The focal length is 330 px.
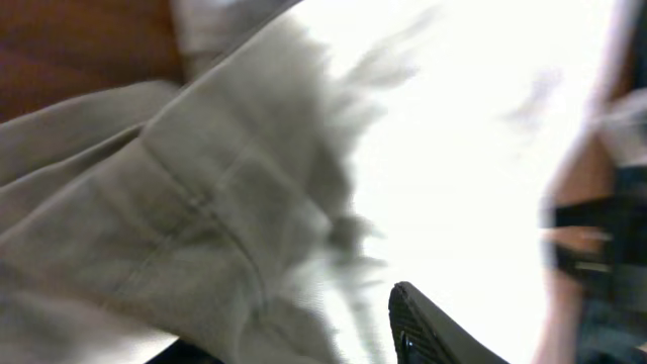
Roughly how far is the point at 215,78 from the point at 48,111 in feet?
0.157

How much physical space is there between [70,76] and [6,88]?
0.048 feet

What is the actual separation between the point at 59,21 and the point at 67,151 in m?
0.036

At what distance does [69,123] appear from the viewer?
93 mm

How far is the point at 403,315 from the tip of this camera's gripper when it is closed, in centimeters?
2.5

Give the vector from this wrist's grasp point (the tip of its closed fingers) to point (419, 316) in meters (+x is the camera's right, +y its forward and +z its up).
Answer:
(0.021, -0.025, 0.005)

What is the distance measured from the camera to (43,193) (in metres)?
0.091

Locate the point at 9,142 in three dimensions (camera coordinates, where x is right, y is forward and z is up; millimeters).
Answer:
(-86, 88, 11)

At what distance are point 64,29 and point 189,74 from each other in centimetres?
3.4

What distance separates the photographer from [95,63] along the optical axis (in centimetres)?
9.6

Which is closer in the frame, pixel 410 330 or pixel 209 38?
pixel 410 330

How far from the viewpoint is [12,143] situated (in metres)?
0.089

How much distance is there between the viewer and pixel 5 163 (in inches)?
3.47

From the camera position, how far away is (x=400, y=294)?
8.5cm

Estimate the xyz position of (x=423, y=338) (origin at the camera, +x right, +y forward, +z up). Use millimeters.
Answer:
(20, 67, -32)

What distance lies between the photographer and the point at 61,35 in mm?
92

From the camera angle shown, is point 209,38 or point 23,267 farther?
point 209,38

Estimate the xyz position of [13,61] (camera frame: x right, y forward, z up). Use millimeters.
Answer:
(-84, 88, 33)

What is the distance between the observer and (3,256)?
0.085 meters

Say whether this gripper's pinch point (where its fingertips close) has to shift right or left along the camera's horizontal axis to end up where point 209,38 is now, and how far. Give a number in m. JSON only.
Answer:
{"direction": "left", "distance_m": 0.038}

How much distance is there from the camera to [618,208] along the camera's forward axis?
0.635 feet

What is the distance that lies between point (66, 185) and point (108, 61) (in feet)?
0.126
